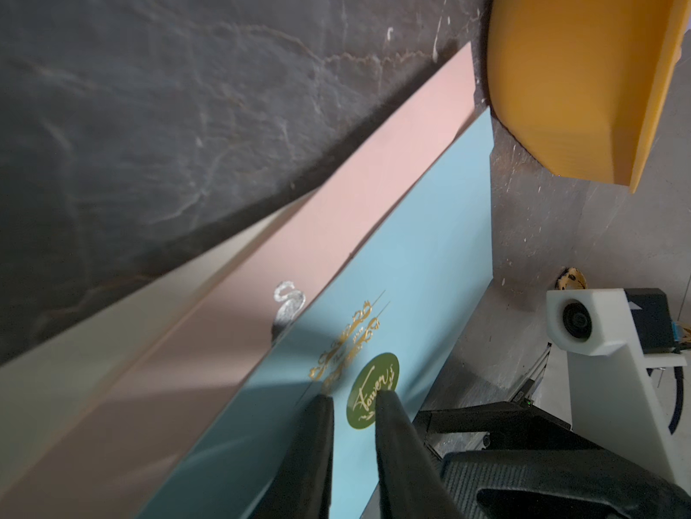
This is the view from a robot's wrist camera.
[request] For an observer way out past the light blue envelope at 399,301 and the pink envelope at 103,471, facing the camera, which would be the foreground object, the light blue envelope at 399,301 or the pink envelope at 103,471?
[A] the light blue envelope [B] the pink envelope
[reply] A
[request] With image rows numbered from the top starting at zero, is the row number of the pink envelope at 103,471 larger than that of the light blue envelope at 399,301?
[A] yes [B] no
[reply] A
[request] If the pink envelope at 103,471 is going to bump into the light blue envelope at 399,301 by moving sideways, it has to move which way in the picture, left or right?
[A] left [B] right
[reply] B
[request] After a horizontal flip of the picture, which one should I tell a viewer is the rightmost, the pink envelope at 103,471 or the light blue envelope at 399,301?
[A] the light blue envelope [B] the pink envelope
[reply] B
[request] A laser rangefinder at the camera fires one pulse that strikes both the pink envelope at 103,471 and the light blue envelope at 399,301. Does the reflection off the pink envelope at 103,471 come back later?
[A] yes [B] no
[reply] B
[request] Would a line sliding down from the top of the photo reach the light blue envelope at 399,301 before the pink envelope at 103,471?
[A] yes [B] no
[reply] A
